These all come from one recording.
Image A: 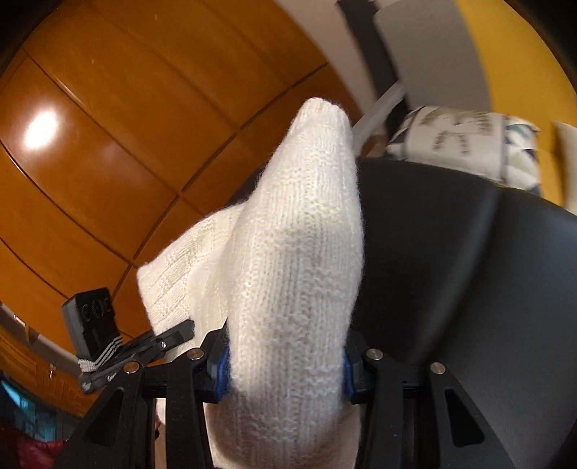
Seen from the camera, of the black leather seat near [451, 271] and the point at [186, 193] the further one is the point at [186, 193].
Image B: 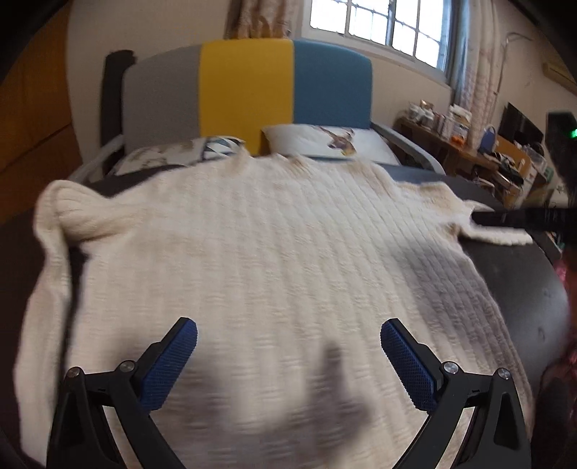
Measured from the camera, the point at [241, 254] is 198mm away.
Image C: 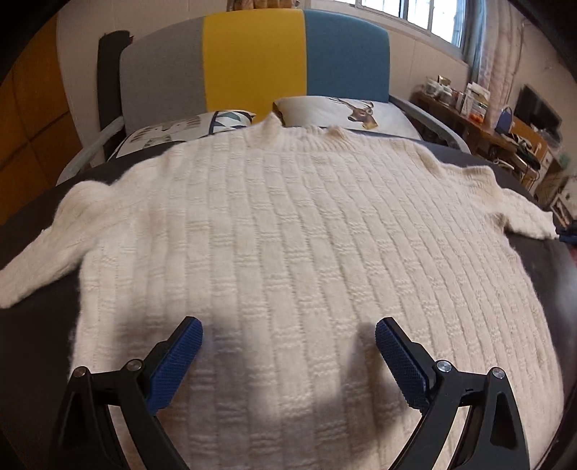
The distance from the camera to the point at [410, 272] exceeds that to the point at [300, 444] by 66mm.
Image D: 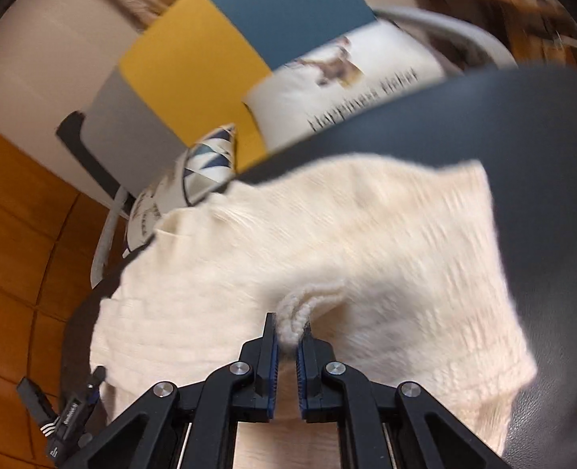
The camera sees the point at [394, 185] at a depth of 161mm.
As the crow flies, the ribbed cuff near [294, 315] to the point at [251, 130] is 741mm.
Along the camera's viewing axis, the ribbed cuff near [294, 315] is 113mm out.
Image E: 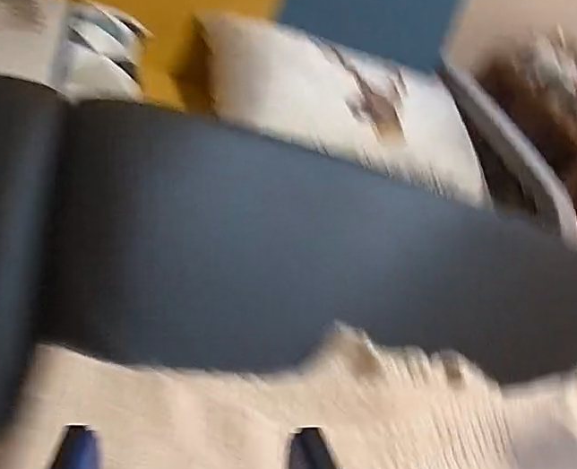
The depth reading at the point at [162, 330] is 260mm.
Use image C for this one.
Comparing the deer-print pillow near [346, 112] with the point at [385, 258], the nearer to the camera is the point at [385, 258].
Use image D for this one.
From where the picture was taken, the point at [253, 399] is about 64mm away.
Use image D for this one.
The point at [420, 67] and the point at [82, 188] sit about 1692mm from each other.
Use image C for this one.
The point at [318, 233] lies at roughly 163mm from the camera.
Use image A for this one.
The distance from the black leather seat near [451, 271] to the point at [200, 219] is 956mm.
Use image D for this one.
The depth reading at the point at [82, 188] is 1101mm.
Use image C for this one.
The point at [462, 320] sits 119mm from the camera.
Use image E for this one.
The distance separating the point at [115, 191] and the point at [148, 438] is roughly 170mm.
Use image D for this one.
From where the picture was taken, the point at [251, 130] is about 741mm away.
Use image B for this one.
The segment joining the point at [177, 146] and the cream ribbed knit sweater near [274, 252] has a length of 675mm.
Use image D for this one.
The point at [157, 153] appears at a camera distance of 772mm.
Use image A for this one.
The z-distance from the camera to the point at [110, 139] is 618mm.
